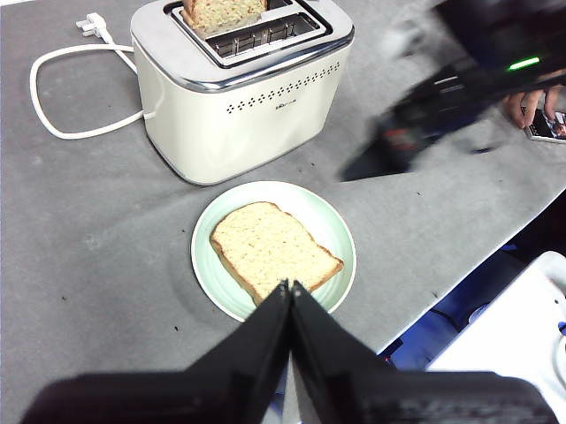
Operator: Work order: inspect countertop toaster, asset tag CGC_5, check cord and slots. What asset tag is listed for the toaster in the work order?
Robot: CGC_5
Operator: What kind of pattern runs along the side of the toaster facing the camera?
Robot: Rows of small dark dots run along its side near the top.
Operator: Compute the depth of the toaster at (225, 132) in camera coordinates. Tell me briefly.
Robot: 45.3 centimetres or so.
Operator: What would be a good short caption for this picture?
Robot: Robot gripper making toast
Operator: Tell me how far it is between the surface at (457, 355) and the toaster at (225, 132). Tell me briefly.
Robot: Approximately 37.2 centimetres.
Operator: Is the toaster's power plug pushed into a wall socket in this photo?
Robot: No, the plug is lying loose on the table.
